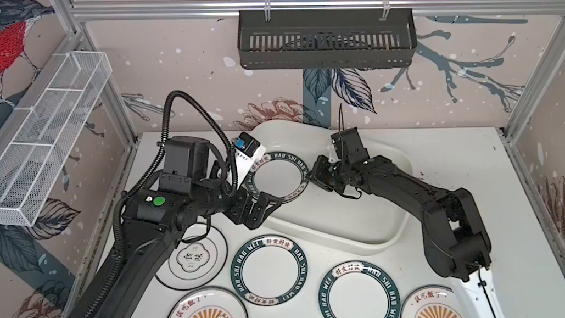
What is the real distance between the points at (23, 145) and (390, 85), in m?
0.903
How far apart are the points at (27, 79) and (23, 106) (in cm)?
9.5
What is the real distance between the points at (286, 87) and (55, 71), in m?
0.565
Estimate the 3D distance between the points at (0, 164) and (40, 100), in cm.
17.2
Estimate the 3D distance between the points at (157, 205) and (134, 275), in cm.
10.1
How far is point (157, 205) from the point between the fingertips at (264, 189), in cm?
26.5
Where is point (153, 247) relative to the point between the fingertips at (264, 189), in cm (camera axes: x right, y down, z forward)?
-11.4, 5.9, -27.3
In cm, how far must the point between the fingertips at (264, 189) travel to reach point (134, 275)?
33.7
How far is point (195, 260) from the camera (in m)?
0.964
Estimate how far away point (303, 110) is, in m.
1.225
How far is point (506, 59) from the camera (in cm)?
107.8
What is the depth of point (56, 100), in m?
0.874
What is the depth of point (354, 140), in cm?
88.5
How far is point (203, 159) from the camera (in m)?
0.609
